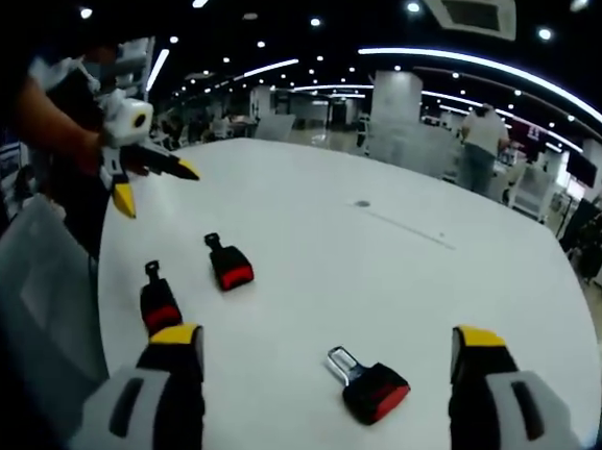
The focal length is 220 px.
camera range to the point at (479, 259) = 33.9 centimetres.
less depth (the point at (432, 279) vs the point at (168, 130)) = The point at (432, 279).
depth reading for the point at (202, 71) = 423.7 centimetres.
depth to the point at (363, 235) = 41.1 centimetres.
the point at (183, 234) depth estimate = 39.4 centimetres.
est. distance the point at (183, 234) to the point at (363, 235) = 35.6 centimetres.
